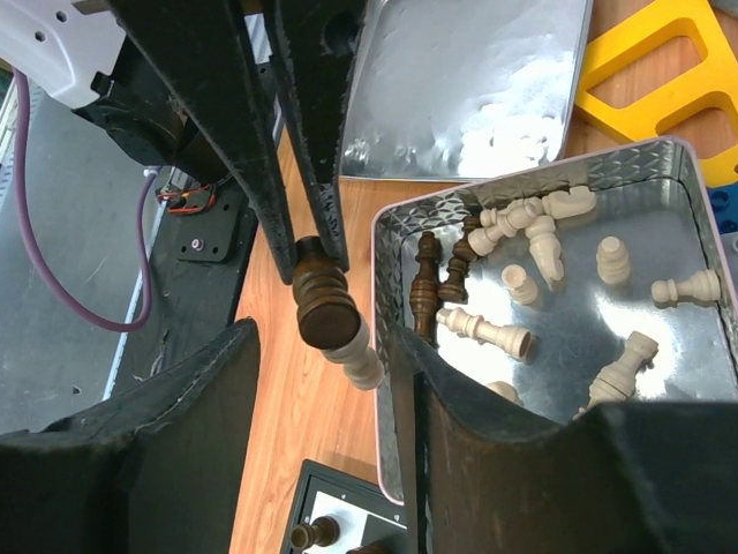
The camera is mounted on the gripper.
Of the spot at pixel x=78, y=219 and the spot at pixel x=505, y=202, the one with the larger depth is the spot at pixel x=78, y=219.
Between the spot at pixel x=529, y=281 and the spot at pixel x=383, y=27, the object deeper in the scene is the spot at pixel x=383, y=27.
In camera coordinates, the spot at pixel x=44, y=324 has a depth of 522 mm.
